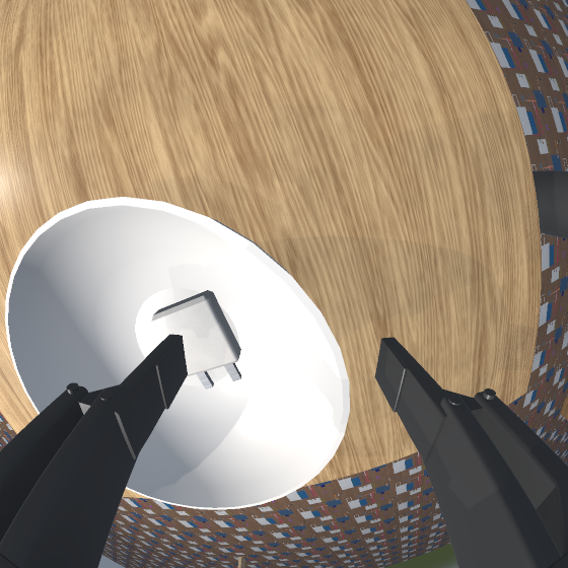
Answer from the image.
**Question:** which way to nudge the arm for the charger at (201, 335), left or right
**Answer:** left

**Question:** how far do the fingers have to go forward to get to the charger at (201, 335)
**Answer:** 36 mm

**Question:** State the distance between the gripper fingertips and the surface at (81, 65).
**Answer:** 252 mm

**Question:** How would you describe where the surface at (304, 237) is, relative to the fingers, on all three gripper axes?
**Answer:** 14 mm right, 51 mm up, 56 mm forward

